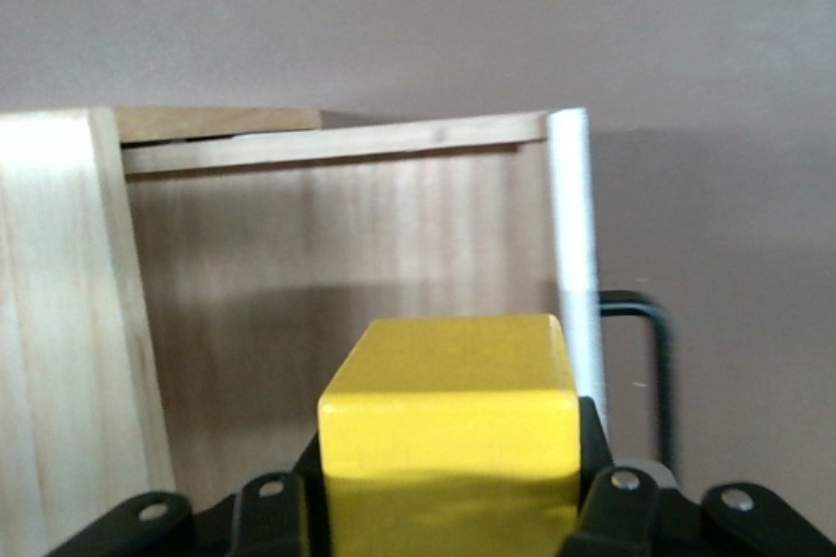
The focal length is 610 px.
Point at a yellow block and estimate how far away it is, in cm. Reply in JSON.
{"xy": [454, 432], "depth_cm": 11.4}
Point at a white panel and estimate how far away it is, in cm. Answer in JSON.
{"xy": [570, 250], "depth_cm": 19.3}
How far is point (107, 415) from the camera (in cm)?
18.3
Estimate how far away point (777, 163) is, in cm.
37.0
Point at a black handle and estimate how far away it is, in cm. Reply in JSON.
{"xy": [659, 367], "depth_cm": 24.3}
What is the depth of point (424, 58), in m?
0.37
